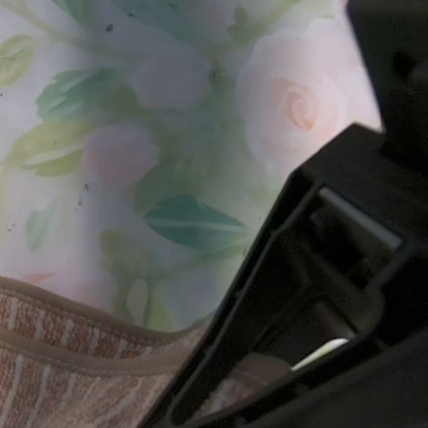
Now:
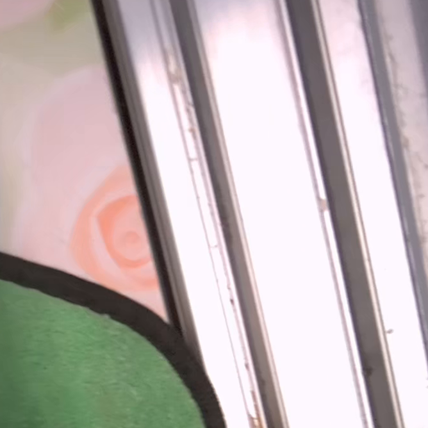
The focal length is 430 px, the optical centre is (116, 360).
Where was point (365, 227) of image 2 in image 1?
out of view
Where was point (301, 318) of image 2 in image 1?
out of view
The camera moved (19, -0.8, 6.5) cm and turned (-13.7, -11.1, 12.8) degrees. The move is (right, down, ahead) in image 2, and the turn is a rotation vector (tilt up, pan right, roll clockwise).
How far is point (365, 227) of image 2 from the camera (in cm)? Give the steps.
Match in image 1: out of view, so can't triangulate
Depth ≈ 11.5 cm
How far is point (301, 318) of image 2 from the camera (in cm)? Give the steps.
Match in image 1: out of view, so can't triangulate
Depth ≈ 11.8 cm
